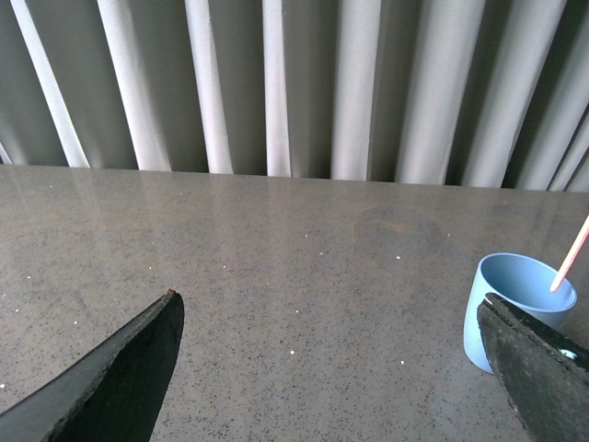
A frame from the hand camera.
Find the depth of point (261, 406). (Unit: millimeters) ~330 mm
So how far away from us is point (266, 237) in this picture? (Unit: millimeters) ~563 mm
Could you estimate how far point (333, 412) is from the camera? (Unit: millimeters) ~326 mm
